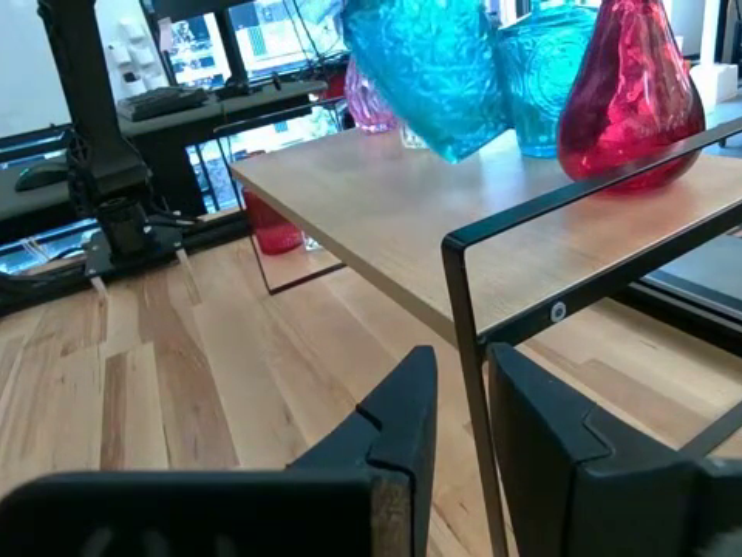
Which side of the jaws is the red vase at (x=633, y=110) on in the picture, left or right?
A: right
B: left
A
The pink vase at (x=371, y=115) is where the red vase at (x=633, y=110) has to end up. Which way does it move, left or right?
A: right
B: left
B
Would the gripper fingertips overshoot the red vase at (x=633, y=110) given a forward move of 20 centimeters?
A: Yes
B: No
A
